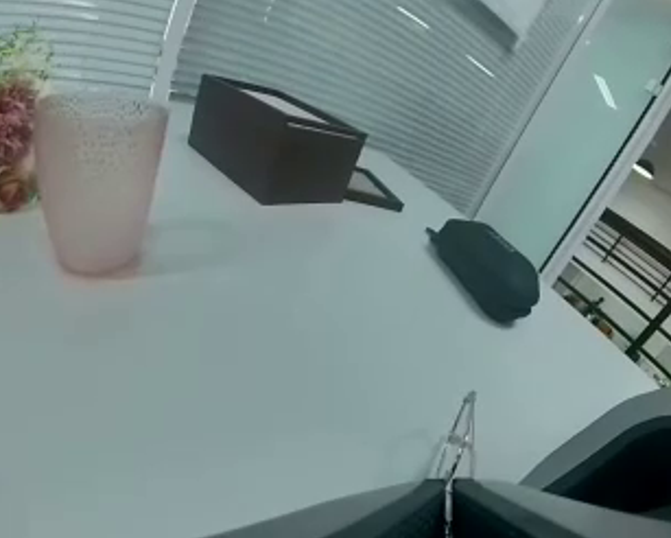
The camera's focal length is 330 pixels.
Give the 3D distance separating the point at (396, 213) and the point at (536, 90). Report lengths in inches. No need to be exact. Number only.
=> 38
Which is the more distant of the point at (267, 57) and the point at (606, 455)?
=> point at (267, 57)
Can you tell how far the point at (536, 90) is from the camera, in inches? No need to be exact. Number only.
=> 39
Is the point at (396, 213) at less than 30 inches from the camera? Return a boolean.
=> true
